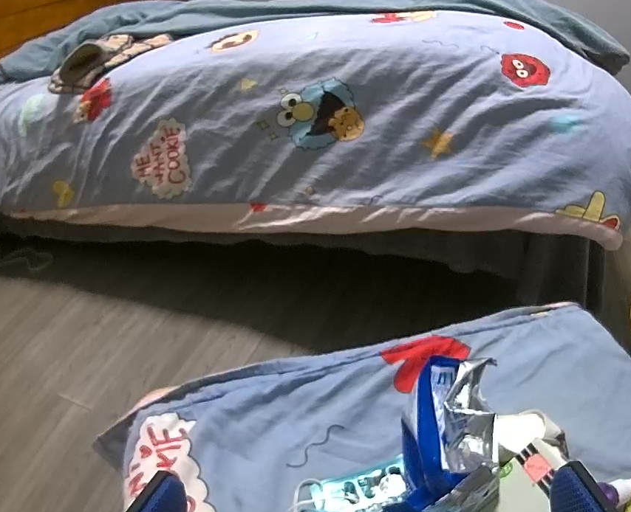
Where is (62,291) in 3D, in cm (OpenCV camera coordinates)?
(-67.9, 6.4, 108.6)

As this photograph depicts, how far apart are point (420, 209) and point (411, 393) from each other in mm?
299

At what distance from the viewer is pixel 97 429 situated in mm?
692

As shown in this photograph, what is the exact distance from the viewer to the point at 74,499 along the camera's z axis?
57.5 cm

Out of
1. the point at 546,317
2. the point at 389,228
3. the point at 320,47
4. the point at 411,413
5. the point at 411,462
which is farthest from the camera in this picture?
the point at 320,47

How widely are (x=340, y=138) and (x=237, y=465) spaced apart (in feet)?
1.679

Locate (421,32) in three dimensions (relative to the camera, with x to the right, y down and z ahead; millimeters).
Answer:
(159, -377, 673)

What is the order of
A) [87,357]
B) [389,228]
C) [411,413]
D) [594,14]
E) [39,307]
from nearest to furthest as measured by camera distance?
1. [411,413]
2. [389,228]
3. [87,357]
4. [39,307]
5. [594,14]

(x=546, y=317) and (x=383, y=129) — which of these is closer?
(x=546, y=317)

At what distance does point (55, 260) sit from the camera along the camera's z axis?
1238 mm

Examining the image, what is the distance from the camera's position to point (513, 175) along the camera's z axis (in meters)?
0.537

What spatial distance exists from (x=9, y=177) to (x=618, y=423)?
145.8 cm

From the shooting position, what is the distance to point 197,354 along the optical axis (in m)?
0.828

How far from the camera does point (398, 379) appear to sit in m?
0.414

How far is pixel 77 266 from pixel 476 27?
113.0 cm

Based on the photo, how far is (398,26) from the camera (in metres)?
0.708

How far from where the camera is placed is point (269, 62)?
749 mm

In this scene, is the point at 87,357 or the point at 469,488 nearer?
the point at 469,488

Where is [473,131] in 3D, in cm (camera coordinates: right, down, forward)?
(21.0, -17.9, 59.0)

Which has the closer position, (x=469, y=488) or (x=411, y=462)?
(x=469, y=488)

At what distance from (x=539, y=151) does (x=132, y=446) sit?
0.574 metres

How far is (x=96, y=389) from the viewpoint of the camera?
778 millimetres

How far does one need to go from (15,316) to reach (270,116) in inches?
34.13
